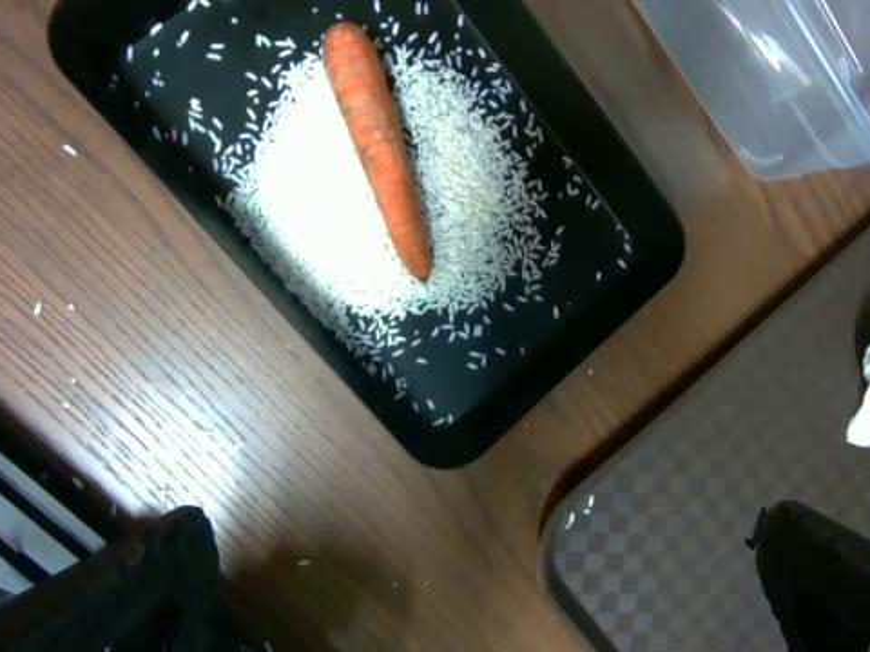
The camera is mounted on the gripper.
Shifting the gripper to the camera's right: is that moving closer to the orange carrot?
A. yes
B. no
B.
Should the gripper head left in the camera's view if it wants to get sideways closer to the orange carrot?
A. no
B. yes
B.
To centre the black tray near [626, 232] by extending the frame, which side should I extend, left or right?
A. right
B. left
A.
